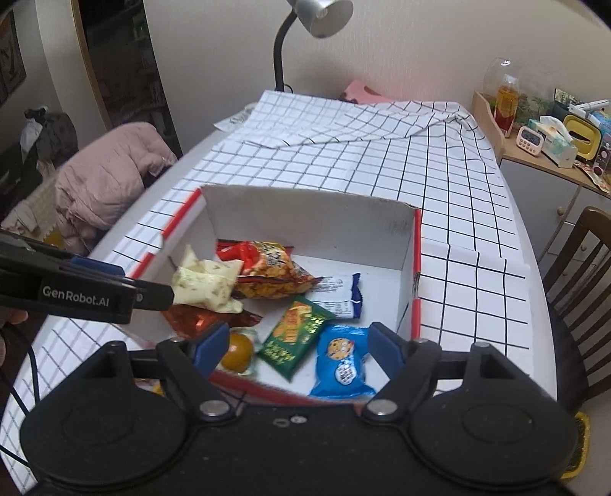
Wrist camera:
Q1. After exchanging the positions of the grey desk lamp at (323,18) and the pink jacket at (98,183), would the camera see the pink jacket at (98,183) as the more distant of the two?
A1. No.

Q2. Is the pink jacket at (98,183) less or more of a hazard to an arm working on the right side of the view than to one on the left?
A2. Less.

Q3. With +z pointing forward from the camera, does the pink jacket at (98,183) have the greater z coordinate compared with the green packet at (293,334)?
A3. Yes.

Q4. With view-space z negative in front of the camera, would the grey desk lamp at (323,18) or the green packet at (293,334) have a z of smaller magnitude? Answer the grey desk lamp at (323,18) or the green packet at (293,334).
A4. The green packet.

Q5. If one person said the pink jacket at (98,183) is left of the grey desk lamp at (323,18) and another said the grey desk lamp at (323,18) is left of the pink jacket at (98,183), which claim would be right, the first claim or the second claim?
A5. The first claim.

